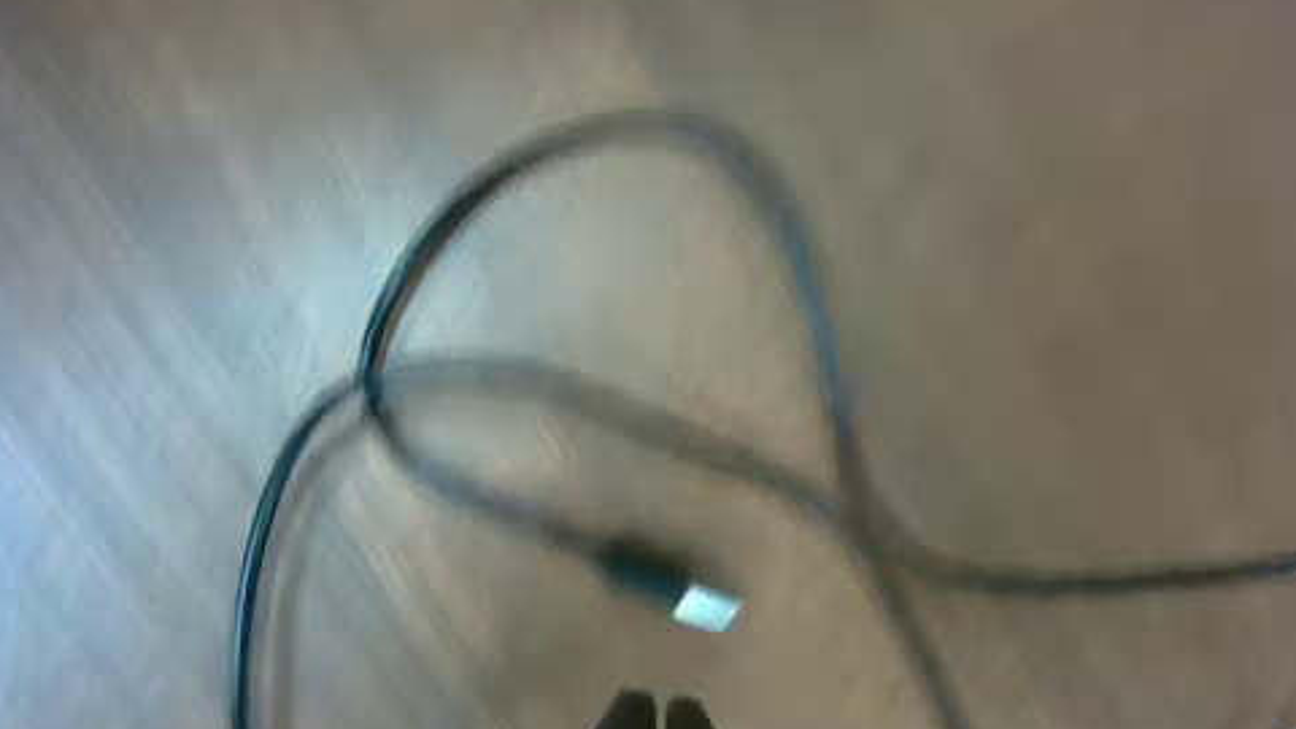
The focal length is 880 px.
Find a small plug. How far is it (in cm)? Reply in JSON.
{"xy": [646, 573], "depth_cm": 20.1}
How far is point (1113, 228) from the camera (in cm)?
23.4
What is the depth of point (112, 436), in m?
0.181
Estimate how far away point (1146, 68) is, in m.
0.237
